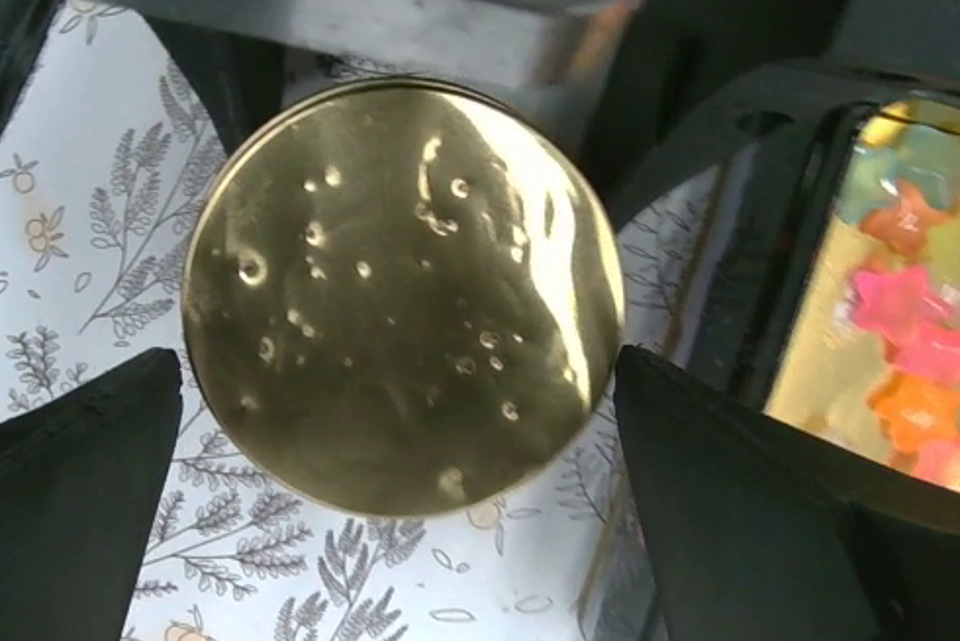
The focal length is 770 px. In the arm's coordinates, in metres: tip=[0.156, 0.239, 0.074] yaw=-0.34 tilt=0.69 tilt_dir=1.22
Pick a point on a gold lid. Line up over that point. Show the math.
Gold lid: at (400, 289)
Spot straight below the gripper: (397, 366)
Gap right in the image: about 0.001 m
Gap up in the image: about 0.016 m
Image right, in the arm's axes = (cos(yaw), sin(yaw)) = (cos(-0.34), sin(-0.34)) = (0.943, -0.333)
Image up, in the arm's axes = (-sin(yaw), cos(yaw)) = (0.333, 0.943)
Move = gap right * image right + gap up * image up = 0.001 * (0.943, -0.333) + 0.016 * (0.333, 0.943) = (0.006, 0.015) m
New position = tip + move = (0.156, 0.239) + (0.006, 0.015) = (0.162, 0.254) m
Distance to move = sqrt(0.006^2 + 0.015^2) = 0.016 m
Lined up already (within 0.02 m)? 0.016 < 0.02, so yes
